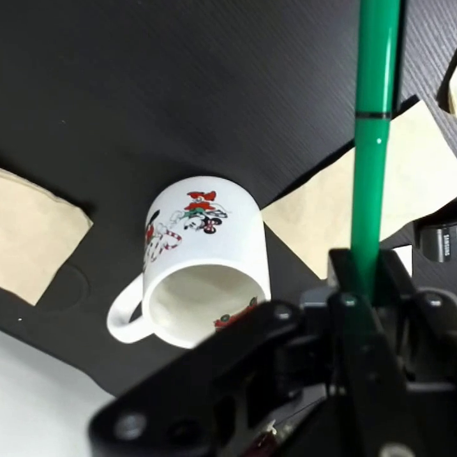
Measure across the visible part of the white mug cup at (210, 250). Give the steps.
Real size ~ 13.3 cm
Edges: (173, 345), (236, 184)
Size in pixels = sqrt((236 - 173)**2 + (345 - 184)**2) = 173 px
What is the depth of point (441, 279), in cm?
50.4
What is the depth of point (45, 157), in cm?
35.3
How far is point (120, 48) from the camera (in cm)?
31.6
